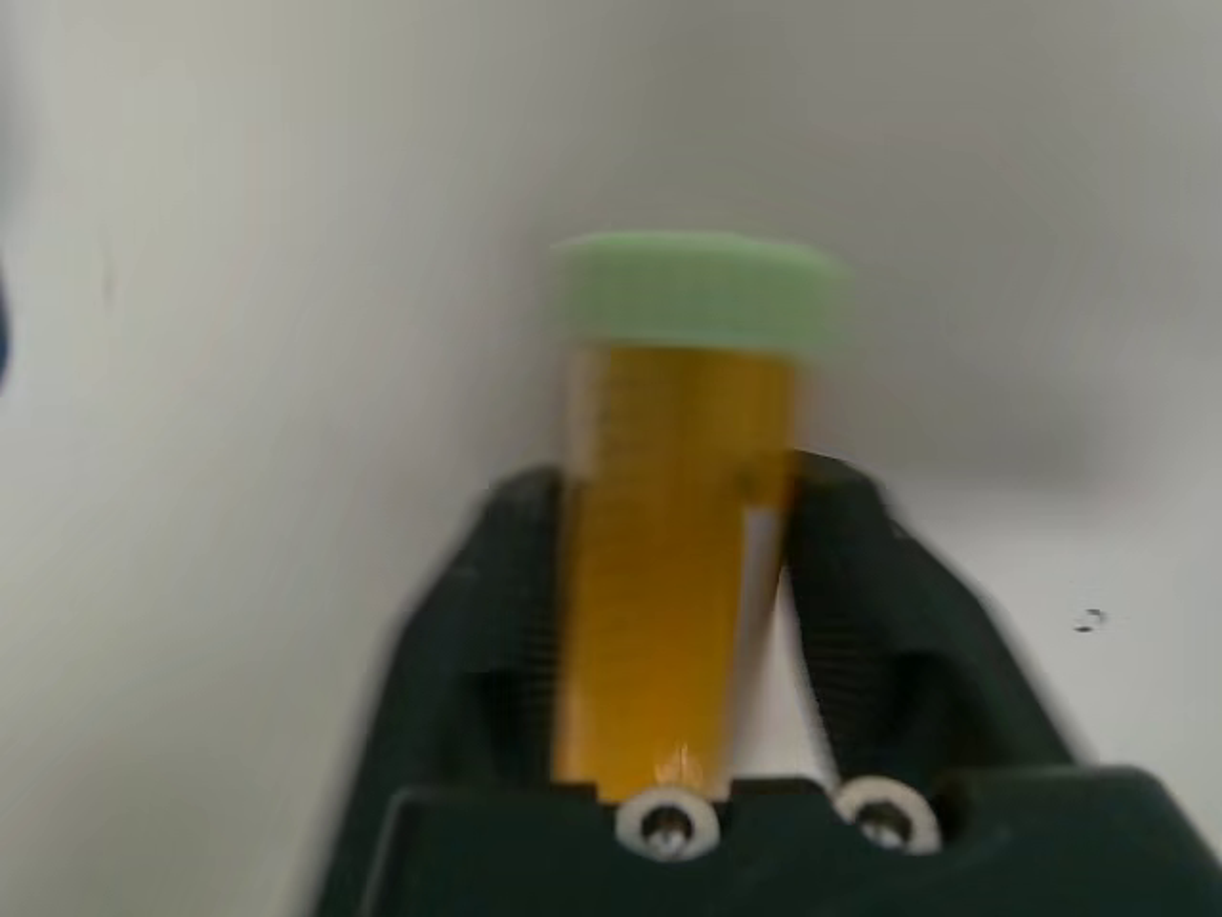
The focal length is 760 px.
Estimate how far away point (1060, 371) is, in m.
0.099
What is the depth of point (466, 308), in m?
0.104
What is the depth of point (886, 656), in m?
0.069
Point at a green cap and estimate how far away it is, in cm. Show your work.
Pixel: (718, 291)
Edge pixels: (693, 346), (702, 234)
Apparent size = √((702 - 693)² + (346 - 234)²) = 112 px
Actual size ≈ 1.2 cm
Depth = focal length × actual size / apparent size = 760 × 1.2 / 112 = 8.1 cm
